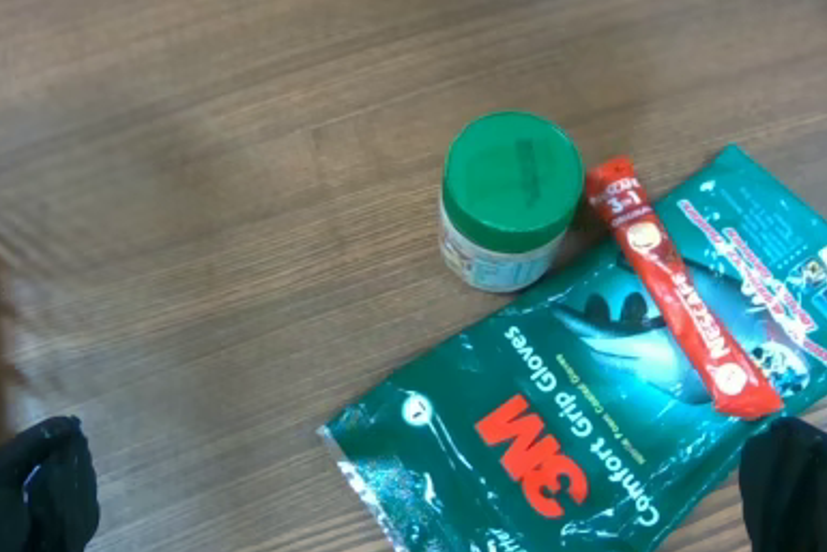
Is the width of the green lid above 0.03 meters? yep
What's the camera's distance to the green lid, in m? 0.326 meters
